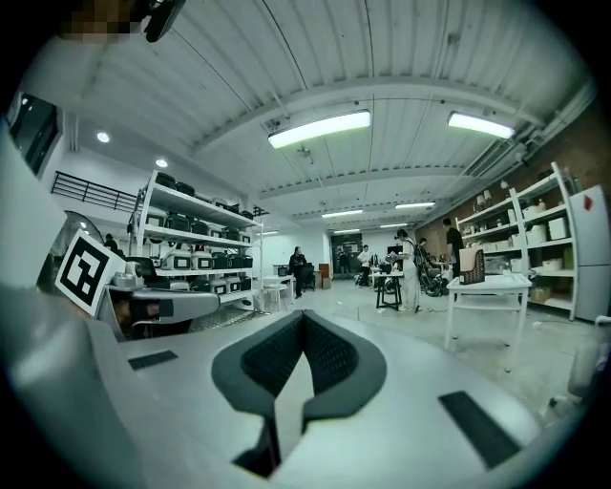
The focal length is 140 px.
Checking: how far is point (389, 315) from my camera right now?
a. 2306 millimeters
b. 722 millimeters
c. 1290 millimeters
a. 2306 millimeters
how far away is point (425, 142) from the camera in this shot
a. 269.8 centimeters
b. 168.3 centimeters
b. 168.3 centimeters
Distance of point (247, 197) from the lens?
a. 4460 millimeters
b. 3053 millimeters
b. 3053 millimeters
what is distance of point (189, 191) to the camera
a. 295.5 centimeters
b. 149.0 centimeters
b. 149.0 centimeters
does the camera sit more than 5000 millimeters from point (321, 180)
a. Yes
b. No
b. No
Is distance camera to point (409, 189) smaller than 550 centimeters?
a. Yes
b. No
a. Yes
